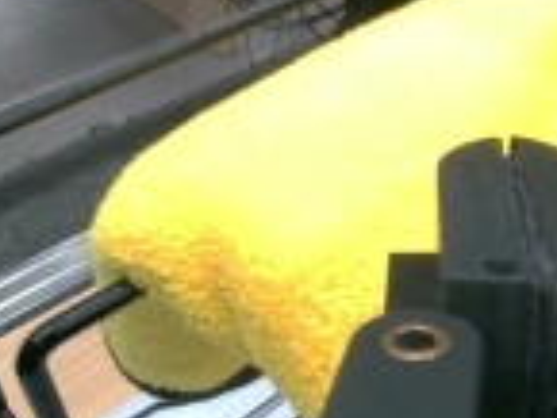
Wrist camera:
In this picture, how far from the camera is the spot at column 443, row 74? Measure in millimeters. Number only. 126
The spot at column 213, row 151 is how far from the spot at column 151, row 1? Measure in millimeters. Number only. 1842
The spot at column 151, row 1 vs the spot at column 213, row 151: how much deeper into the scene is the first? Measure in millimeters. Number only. 1767
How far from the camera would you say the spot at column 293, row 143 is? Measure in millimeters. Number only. 125
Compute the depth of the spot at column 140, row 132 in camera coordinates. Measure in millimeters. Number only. 1648
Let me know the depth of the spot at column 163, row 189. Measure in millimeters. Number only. 127
